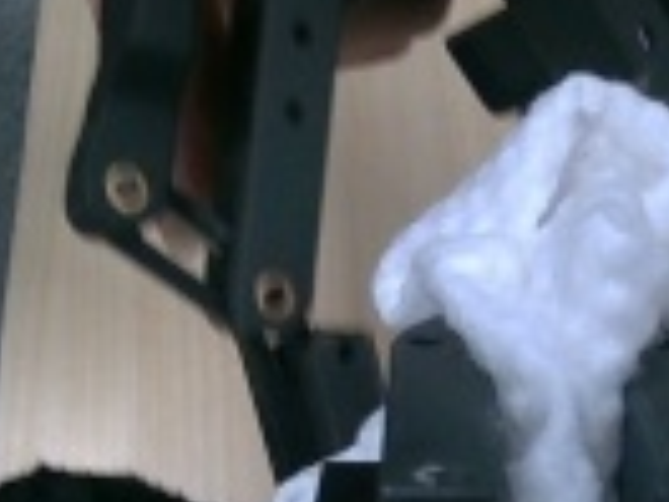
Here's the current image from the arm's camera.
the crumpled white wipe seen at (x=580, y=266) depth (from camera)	0.090 metres.
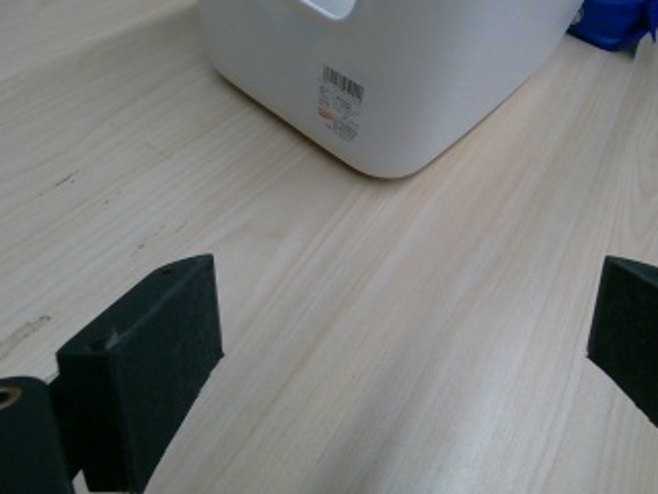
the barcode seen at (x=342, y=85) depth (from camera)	0.222 metres.
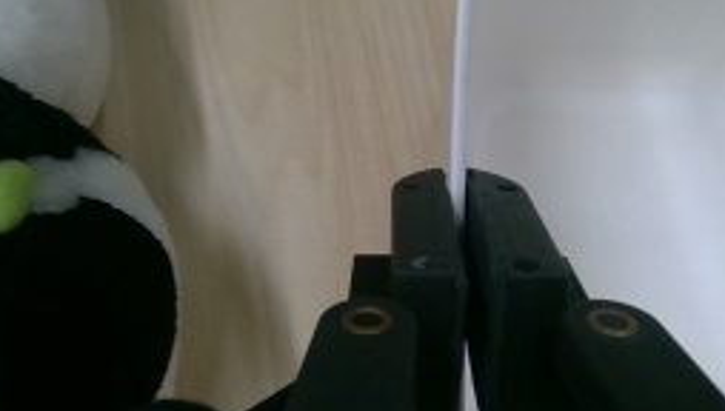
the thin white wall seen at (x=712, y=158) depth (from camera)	0.235 metres.
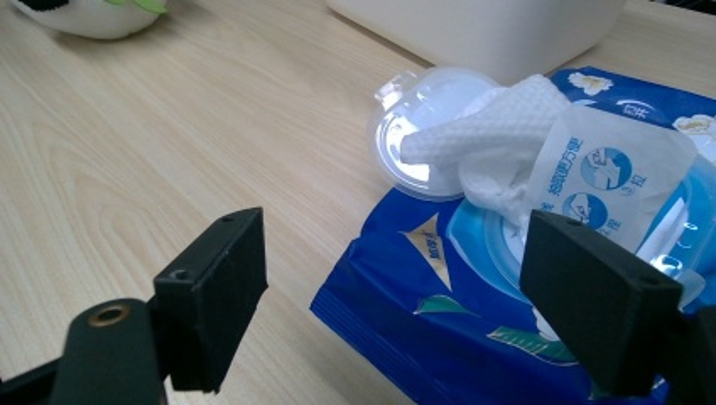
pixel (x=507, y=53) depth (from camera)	0.248 metres.
